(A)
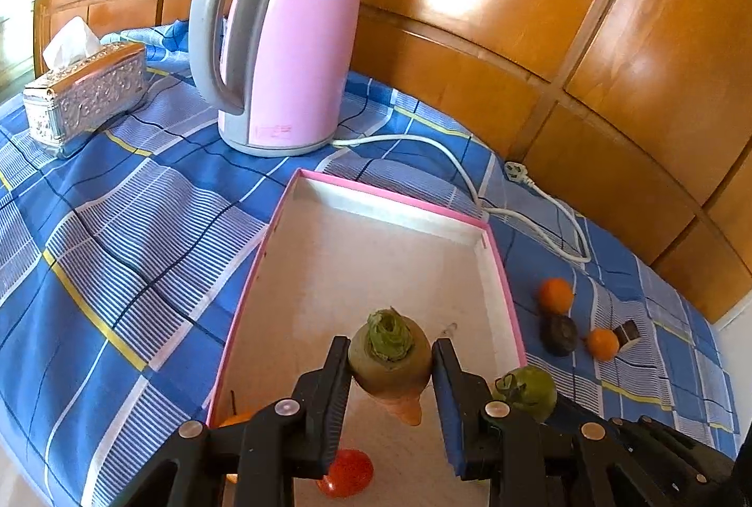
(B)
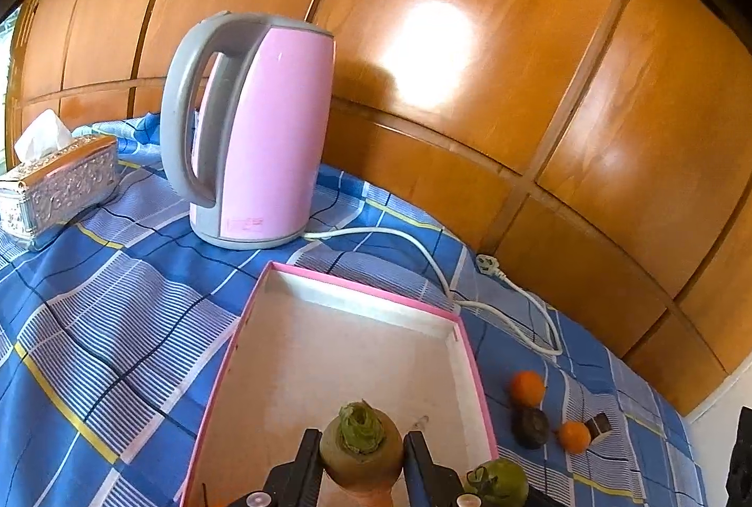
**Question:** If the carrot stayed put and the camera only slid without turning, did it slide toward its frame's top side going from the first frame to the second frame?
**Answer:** Yes

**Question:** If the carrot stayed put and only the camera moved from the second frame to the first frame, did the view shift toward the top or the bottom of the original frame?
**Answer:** The bottom

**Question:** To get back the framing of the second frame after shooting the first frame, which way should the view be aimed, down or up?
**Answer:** Up

